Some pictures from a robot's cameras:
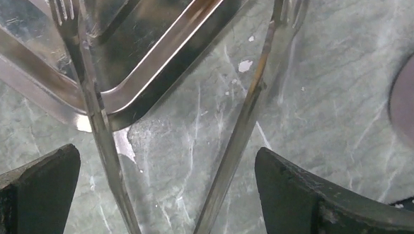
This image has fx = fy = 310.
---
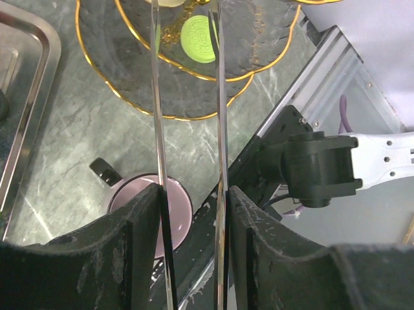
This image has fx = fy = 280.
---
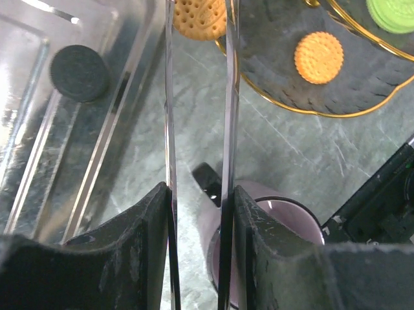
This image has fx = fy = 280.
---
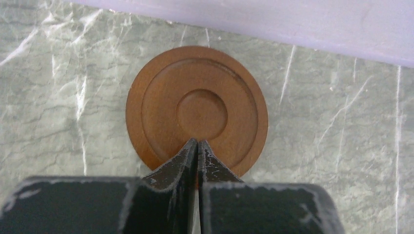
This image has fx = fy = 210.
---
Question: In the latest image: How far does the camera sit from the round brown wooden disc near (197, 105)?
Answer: 15.7 centimeters

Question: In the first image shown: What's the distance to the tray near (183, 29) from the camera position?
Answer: 16.1 centimeters

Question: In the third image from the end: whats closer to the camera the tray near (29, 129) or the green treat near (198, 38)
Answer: the green treat

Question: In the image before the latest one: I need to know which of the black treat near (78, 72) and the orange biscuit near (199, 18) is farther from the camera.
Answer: the black treat

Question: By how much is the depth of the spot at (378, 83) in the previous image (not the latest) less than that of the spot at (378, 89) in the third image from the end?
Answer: 28.7 centimeters

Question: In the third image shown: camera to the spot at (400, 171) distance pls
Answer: 29.6 centimeters

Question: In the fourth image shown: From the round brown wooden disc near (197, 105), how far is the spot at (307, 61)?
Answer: 12.7 centimeters

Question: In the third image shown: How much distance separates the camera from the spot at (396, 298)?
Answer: 2.9 centimeters

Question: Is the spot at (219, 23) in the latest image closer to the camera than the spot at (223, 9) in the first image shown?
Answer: nope

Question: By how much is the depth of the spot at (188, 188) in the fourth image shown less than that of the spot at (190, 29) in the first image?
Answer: 7.1 centimeters

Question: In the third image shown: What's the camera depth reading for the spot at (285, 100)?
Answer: 27.5 centimeters

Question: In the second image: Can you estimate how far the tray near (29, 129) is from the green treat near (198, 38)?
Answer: 21.3 centimeters

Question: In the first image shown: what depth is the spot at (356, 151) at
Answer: 20.7 centimeters

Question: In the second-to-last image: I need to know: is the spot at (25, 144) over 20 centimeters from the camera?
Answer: yep

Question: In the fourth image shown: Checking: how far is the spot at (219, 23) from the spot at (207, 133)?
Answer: 10.1 centimeters

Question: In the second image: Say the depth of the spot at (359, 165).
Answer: 30.6 centimeters

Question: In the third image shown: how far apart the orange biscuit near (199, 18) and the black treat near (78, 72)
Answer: 12.2 centimeters

